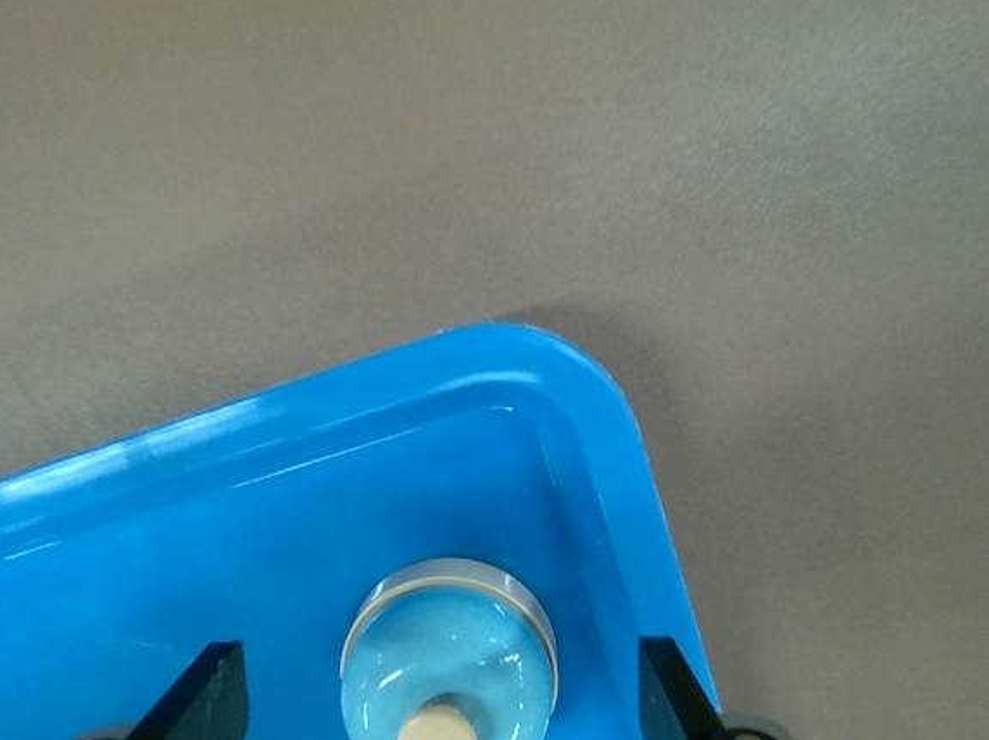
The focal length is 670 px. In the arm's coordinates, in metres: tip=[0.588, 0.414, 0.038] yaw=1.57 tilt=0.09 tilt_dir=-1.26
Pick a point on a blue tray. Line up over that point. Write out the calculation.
Blue tray: pixel (245, 521)
Spot straight below the gripper: (446, 635)
Offset right in the image: about -0.064 m
Offset up in the image: about 0.020 m
Image right, in the arm's axes = (cos(yaw), sin(yaw)) = (cos(1.57), sin(1.57)) = (0.001, 1.000)
Image up, in the arm's axes = (-sin(yaw), cos(yaw)) = (-1.000, 0.001)
Move = offset right * image right + offset up * image up = -0.064 * (0.001, 1.000) + 0.020 * (-1.000, 0.001) = (-0.020, -0.064) m
New position = tip + move = (0.588, 0.414) + (-0.020, -0.064) = (0.568, 0.350) m
Length of the move = sqrt((-0.020)^2 + (-0.064)^2) = 0.067 m
Lined up before the move (within 0.02 m)? 0.067 >= 0.02, so no
